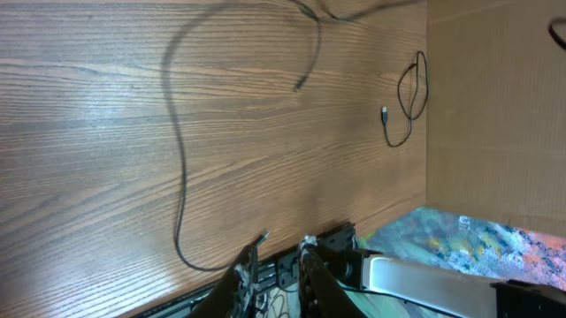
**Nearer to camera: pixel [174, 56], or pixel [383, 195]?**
pixel [174, 56]

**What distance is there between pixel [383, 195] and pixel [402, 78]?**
13.5 in

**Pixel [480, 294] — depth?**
13.7 in

